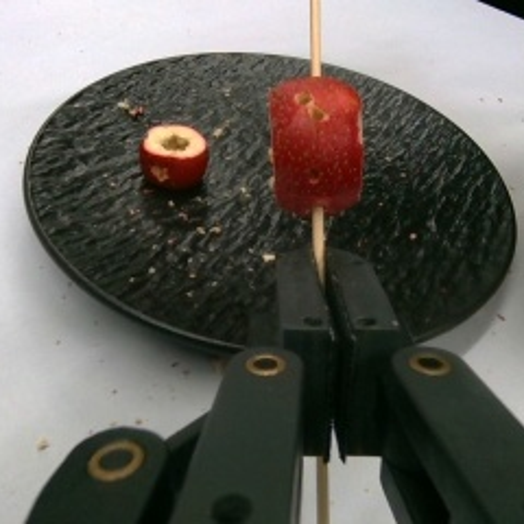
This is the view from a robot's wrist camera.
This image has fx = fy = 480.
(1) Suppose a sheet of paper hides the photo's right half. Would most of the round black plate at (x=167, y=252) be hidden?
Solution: no
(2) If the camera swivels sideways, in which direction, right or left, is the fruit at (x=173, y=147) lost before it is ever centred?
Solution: right
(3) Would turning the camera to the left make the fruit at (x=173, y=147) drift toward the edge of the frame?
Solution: no
